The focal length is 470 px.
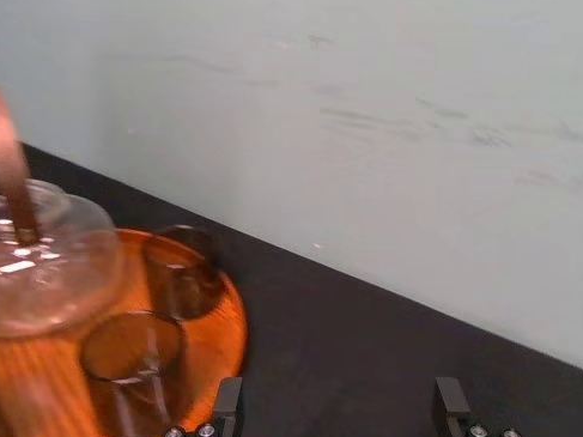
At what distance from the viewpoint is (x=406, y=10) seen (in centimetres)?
37.8

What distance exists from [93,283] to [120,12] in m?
0.339

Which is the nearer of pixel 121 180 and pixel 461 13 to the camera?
pixel 461 13

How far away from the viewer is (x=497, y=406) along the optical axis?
0.337m

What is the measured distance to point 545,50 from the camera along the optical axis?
0.331m

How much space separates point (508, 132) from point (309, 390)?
252mm

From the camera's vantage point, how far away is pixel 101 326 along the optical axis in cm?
32.3

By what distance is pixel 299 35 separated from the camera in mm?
441

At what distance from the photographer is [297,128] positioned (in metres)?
0.477

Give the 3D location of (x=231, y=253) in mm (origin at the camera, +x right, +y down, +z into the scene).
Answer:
(-65, 39, 521)

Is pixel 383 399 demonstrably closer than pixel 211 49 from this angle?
Yes

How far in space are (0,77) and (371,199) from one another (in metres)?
0.651

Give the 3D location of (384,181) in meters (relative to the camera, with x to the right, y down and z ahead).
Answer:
(0.087, -0.034, 0.440)

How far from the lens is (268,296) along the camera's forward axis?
1.485ft

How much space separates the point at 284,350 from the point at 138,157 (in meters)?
0.374

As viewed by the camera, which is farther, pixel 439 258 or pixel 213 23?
pixel 213 23

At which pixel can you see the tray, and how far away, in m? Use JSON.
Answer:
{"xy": [210, 352], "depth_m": 0.377}

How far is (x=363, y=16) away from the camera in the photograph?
40.0 centimetres
